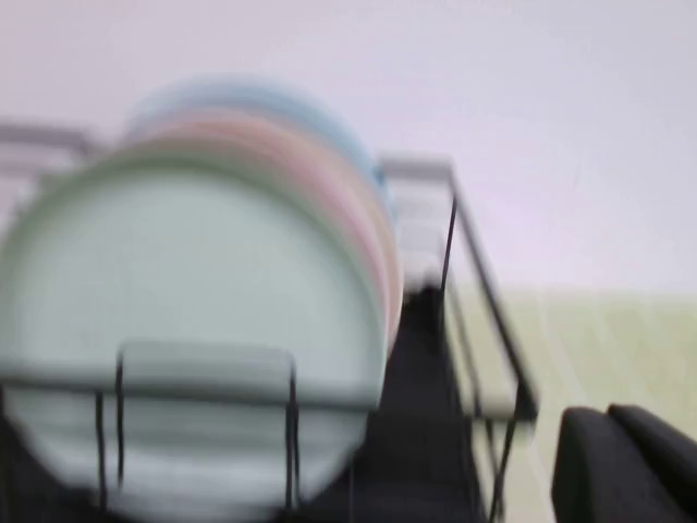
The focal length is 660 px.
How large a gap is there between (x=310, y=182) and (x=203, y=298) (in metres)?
0.07

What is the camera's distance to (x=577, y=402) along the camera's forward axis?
536 mm

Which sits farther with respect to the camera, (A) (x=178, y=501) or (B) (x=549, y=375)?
(B) (x=549, y=375)

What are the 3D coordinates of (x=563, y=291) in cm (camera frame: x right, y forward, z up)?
(19.2, 58.6, -1.4)

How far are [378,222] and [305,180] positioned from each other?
0.07m

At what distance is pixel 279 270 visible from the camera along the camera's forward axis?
0.30 meters

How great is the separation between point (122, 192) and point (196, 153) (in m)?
0.04

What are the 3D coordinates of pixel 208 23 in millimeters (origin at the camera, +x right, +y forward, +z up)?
(-95, 457, 173)

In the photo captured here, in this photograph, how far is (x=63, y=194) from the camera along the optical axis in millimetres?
279

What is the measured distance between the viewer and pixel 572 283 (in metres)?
0.58

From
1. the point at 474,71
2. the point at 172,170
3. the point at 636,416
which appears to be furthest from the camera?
the point at 474,71

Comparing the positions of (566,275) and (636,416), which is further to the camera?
(566,275)

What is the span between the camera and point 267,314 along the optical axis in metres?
0.31

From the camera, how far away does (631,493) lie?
0.282ft

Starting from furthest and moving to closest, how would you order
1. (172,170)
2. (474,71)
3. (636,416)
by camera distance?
(474,71)
(172,170)
(636,416)

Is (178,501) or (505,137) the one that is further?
(505,137)

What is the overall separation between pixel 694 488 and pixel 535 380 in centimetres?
47.8

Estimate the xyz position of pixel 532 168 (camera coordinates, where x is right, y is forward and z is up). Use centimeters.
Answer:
(14.5, 51.9, 8.4)

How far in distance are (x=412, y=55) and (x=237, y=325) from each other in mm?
259

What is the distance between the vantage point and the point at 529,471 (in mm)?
464

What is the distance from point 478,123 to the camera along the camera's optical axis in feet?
1.63

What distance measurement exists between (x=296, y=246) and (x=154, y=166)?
6.8 cm

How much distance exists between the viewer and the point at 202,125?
0.978ft
